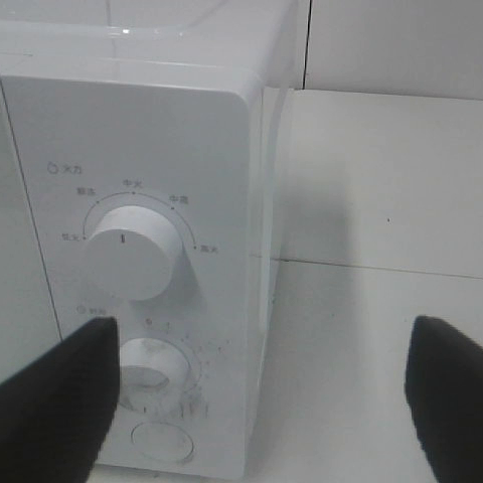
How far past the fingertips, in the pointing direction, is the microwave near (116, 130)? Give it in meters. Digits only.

0.093

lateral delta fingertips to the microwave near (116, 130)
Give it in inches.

left 2.2

